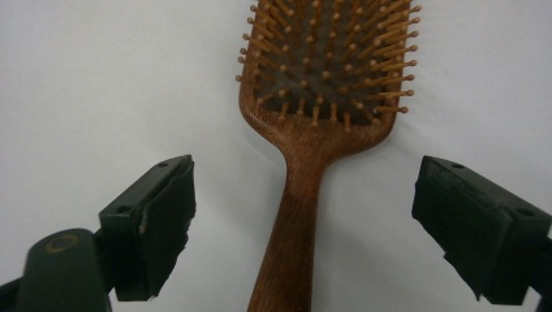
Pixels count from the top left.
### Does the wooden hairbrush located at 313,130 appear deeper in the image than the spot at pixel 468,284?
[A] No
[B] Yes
[B] Yes

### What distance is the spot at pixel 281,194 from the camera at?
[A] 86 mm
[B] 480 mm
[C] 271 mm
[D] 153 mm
[D] 153 mm

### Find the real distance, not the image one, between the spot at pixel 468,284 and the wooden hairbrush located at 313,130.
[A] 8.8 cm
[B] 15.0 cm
[A] 8.8 cm

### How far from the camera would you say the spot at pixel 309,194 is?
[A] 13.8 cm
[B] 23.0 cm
[A] 13.8 cm

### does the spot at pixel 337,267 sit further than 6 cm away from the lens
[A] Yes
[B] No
[A] Yes

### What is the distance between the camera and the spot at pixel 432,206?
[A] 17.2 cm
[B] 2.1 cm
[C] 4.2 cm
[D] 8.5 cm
[D] 8.5 cm

